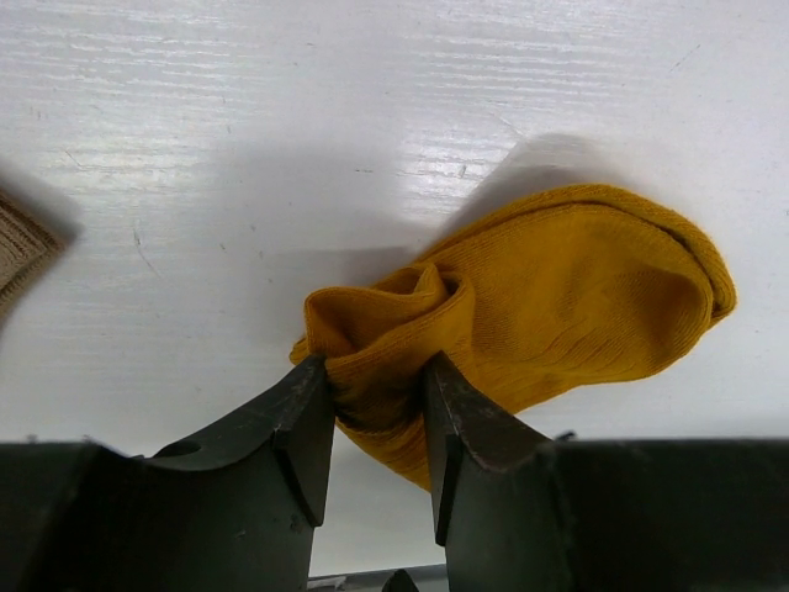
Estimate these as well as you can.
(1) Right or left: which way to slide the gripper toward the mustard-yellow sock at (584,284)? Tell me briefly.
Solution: Should be right.
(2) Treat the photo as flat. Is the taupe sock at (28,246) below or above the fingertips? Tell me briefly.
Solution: The taupe sock at (28,246) appears above the fingertips in the photo.
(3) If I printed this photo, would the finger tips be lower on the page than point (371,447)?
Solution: No.
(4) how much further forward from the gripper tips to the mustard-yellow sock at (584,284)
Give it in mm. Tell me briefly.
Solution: Around 16 mm to go.
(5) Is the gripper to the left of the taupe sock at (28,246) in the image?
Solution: No.
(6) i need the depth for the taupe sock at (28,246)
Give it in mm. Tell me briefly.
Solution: That's 114 mm.
